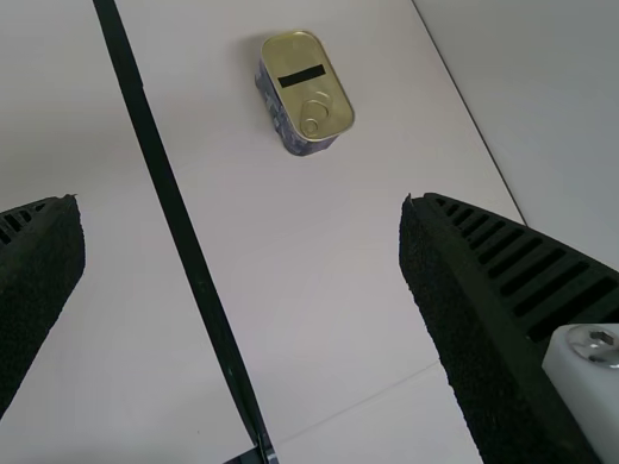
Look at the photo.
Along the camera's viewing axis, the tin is 39.2 centimetres out.
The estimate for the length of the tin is 10.5 centimetres.
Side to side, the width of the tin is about 6.5 centimetres.
